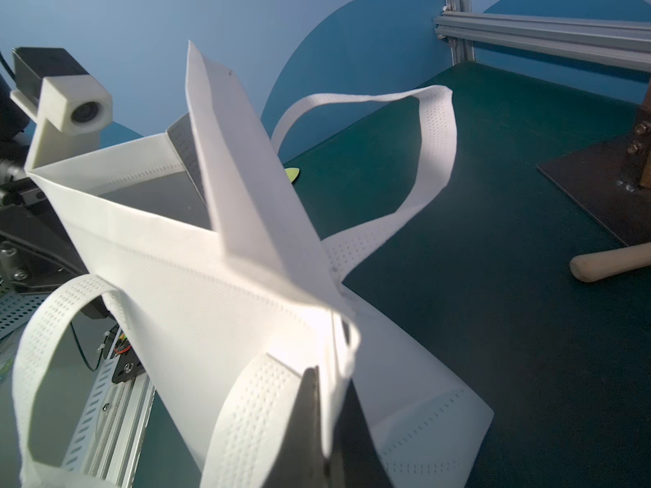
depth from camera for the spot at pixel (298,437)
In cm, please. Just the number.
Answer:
6.4
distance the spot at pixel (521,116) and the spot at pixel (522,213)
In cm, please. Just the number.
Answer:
20.2
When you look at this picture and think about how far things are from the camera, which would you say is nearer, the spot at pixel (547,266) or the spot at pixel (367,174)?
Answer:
spot at pixel (547,266)
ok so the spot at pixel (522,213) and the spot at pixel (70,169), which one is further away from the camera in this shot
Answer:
spot at pixel (522,213)
